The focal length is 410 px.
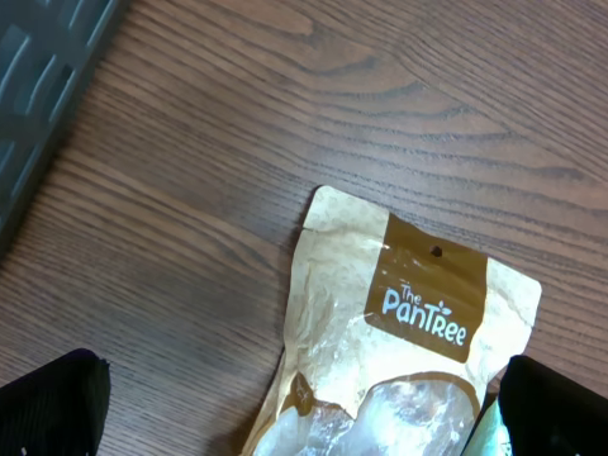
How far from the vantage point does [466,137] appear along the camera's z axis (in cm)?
24.3

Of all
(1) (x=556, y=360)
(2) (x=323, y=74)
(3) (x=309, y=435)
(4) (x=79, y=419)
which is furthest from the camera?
(1) (x=556, y=360)

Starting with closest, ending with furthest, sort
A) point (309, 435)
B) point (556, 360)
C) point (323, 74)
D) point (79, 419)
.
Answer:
point (79, 419) < point (309, 435) < point (323, 74) < point (556, 360)

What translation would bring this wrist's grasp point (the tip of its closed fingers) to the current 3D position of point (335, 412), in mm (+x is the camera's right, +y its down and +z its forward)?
(18, 61, 116)

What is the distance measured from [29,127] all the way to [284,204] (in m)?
0.126

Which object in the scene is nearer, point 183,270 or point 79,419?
point 79,419

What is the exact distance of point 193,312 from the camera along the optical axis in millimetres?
234

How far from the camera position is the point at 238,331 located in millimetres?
238

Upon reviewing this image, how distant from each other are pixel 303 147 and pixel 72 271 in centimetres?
14.6

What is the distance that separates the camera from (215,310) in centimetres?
23.5

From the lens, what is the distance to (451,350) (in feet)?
0.727

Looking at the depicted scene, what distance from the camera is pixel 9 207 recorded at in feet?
0.649

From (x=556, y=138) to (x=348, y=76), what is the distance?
13.2 cm

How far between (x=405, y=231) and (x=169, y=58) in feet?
0.530

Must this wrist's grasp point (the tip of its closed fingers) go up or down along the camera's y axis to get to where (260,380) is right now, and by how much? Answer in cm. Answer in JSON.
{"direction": "down", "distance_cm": 5.6}

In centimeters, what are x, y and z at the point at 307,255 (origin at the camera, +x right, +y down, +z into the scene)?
(0.2, 1.4, 21.9)

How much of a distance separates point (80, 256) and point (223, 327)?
0.290ft

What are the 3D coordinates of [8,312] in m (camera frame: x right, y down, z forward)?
(-0.164, 0.047, 0.223)

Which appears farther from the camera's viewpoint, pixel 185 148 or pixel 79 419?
pixel 185 148

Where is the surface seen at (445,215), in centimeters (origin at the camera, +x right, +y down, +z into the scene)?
(8.4, -0.7, 24.6)

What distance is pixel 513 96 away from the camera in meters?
0.244

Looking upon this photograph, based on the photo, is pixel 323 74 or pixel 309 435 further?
pixel 323 74

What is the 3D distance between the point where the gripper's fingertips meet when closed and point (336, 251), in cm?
12.6

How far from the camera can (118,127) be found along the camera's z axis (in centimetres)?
22.2

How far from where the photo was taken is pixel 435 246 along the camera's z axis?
237 mm

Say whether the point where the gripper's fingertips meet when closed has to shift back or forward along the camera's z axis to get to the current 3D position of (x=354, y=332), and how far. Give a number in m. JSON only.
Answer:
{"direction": "forward", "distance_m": 0.115}

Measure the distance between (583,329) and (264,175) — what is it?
22.4 centimetres
